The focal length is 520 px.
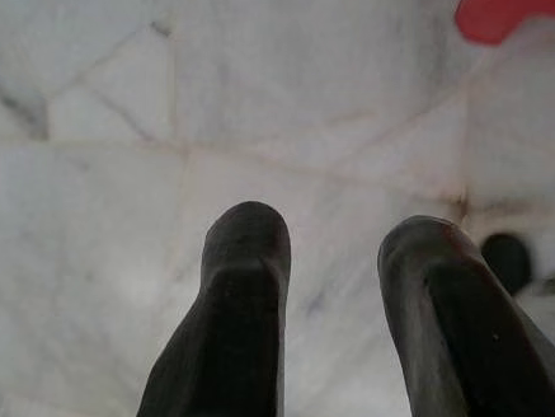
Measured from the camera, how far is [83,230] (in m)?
0.724

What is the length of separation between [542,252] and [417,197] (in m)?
0.157

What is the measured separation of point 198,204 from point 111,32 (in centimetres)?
26.8

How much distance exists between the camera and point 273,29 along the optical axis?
25.77 inches

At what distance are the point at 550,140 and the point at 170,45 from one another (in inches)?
19.31

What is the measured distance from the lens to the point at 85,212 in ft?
2.372

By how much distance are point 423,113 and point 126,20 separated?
41.7cm

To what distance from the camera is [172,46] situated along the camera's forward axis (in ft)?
2.262

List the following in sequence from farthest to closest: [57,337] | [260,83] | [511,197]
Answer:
1. [57,337]
2. [260,83]
3. [511,197]

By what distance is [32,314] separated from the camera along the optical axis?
0.748 m

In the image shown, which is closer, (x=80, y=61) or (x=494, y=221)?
(x=494, y=221)

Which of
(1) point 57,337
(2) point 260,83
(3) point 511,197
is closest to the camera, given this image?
(3) point 511,197

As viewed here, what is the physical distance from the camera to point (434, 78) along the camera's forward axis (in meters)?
0.605

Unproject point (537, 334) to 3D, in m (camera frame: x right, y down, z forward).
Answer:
(0.034, 0.016, 0.064)

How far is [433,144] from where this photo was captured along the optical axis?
23.87 inches

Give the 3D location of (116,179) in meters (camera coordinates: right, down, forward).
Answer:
(-0.218, -0.038, 0.710)

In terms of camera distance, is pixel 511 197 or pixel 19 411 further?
pixel 19 411

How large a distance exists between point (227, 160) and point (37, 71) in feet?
1.038

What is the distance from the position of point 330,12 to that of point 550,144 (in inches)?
12.10

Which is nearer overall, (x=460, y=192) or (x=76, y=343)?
(x=460, y=192)

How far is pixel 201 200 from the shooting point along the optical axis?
679 millimetres

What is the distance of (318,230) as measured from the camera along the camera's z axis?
2.105ft

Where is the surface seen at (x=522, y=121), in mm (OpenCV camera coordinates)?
(287, -101, 581)
